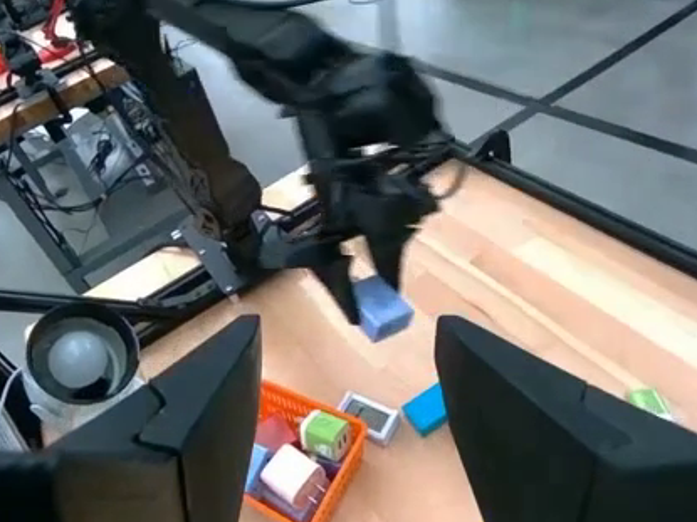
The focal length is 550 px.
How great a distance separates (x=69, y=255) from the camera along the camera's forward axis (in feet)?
6.399

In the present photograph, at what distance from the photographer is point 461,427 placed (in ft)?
0.316

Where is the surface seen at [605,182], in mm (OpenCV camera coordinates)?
(932, -290, 2056)

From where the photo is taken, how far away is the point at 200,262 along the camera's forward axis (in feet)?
2.665

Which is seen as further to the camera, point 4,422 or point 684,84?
point 684,84

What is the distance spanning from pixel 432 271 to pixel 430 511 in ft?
1.000

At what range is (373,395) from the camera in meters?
0.606

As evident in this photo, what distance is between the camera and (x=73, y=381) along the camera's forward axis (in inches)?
21.59

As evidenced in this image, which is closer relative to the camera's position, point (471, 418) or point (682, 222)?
point (471, 418)

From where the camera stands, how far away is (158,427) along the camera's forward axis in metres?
0.062

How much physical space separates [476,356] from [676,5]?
350.1cm

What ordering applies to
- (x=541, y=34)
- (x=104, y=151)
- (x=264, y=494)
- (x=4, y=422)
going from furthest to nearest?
(x=541, y=34) → (x=104, y=151) → (x=4, y=422) → (x=264, y=494)

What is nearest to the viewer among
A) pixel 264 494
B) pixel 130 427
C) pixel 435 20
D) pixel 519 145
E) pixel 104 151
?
pixel 130 427

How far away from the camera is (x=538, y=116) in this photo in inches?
96.64

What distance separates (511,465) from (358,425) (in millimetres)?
466

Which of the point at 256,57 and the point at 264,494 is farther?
the point at 264,494

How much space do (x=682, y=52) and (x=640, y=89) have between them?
34.4 cm

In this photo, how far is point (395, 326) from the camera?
524mm

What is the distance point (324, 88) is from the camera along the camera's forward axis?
1.448ft

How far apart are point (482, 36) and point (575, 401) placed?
341.4cm

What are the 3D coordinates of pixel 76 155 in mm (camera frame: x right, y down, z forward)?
(-1359, -528, 2607)

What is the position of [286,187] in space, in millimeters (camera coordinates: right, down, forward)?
(-109, -128, 936)

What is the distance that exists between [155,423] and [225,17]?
478mm
